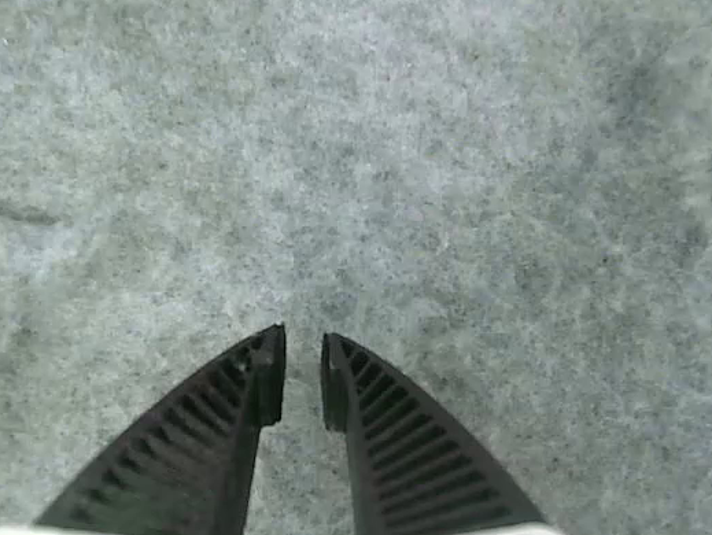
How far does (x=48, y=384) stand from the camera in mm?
131

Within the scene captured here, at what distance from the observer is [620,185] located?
0.14 m

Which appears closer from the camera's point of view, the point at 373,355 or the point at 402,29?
the point at 373,355

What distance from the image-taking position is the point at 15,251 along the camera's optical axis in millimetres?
133

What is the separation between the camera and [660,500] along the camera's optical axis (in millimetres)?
136

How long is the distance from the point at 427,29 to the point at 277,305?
7.3cm

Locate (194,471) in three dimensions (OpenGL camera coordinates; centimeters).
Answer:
(-2.3, -2.9, -9.0)

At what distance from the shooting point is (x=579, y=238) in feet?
0.46

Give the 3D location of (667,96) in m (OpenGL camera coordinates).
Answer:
(0.074, 0.041, -0.147)

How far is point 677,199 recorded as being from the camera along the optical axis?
0.472 feet

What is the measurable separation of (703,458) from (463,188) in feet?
0.26

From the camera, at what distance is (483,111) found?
14.3cm

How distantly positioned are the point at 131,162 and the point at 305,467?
0.08 metres

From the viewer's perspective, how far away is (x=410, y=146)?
141mm

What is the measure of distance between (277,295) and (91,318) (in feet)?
0.13

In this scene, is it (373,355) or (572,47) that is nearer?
(373,355)

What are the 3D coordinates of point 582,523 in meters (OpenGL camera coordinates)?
(0.048, -0.055, -0.135)

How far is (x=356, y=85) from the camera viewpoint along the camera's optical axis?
0.464ft

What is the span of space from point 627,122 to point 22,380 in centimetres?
14.6

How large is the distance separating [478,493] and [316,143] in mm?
83

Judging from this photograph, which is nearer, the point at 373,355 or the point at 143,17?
the point at 373,355
